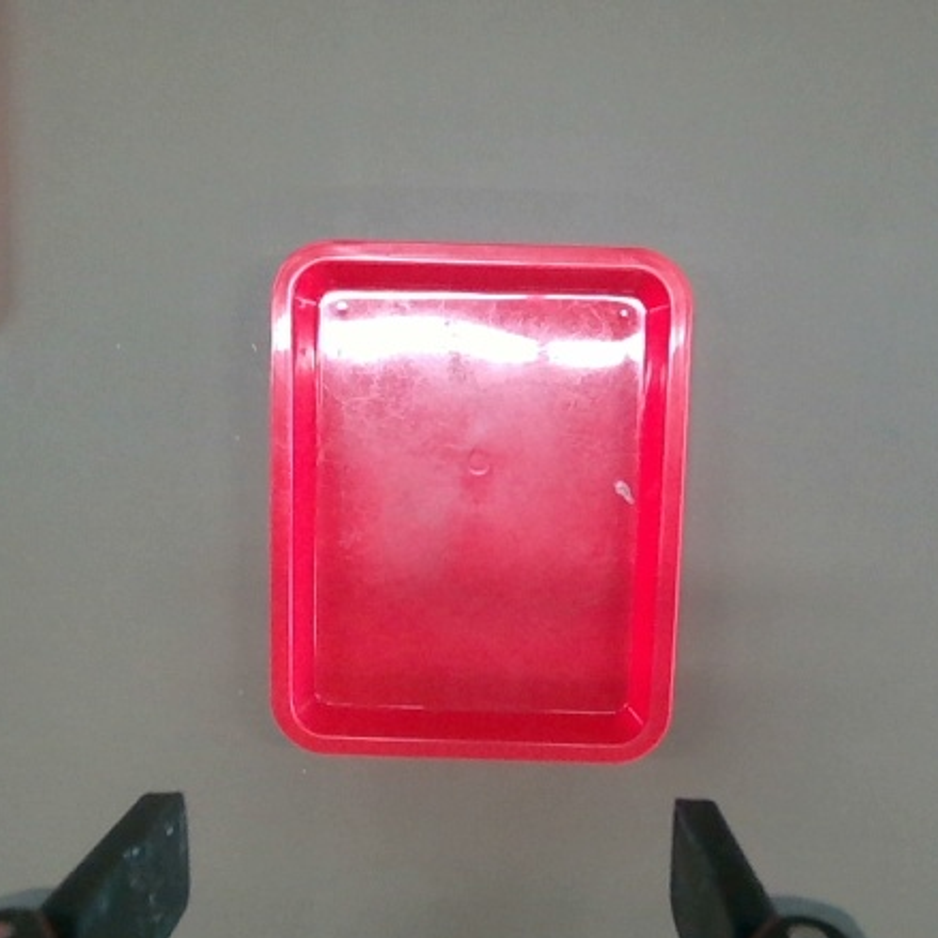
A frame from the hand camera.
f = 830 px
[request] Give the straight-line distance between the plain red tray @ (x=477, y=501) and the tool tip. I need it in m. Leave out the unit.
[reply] 0.40
